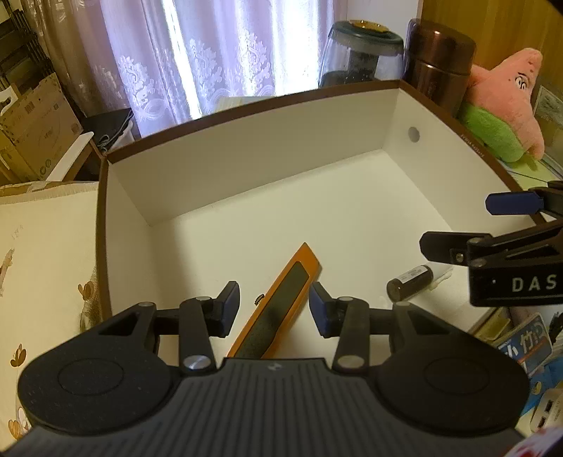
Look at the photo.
Give the pixel coordinates of a dark strip. If something is missing from the image, reply "None".
=> (281, 302)
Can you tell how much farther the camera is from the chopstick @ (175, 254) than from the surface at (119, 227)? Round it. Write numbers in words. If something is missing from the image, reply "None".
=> None
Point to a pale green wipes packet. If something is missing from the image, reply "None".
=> None
